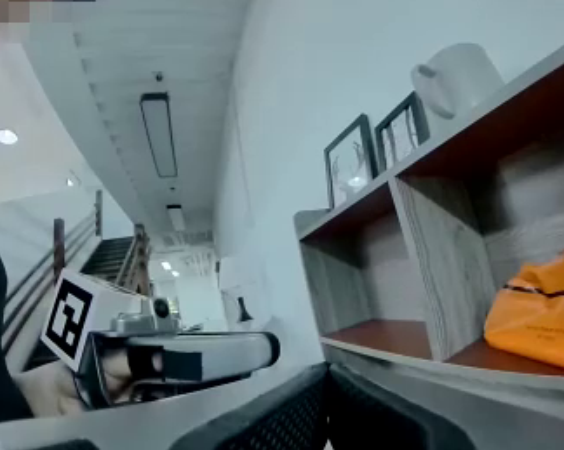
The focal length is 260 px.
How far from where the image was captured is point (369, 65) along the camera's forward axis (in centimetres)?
46.4

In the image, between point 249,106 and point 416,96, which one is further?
point 249,106

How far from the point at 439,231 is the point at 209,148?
301.1 centimetres

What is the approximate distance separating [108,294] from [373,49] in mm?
567

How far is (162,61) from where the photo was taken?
176.1cm

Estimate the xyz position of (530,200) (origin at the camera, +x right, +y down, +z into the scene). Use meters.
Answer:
(0.275, -0.032, 0.217)

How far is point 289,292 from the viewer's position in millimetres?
1083

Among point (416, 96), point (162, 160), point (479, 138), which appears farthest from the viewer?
point (162, 160)

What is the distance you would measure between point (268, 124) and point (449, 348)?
109.9 cm

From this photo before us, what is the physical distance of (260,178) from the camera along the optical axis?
4.425 feet

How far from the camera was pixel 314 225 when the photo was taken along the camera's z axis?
0.465 metres

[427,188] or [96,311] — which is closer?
[96,311]

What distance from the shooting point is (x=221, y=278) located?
146.8cm

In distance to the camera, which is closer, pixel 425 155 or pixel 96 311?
pixel 96 311

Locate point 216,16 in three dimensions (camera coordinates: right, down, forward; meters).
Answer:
(-0.472, -1.354, 1.501)

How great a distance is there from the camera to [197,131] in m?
2.629

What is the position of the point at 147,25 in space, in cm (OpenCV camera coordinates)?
(-91.4, -127.9, 144.6)

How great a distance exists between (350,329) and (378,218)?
23.3 cm

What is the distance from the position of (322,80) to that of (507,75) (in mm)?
501

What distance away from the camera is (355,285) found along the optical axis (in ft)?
1.811

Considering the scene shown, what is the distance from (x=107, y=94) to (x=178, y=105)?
603 mm

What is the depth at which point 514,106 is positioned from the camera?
0.471ft

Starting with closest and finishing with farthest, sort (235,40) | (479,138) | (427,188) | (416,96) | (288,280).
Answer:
(479,138)
(427,188)
(416,96)
(288,280)
(235,40)
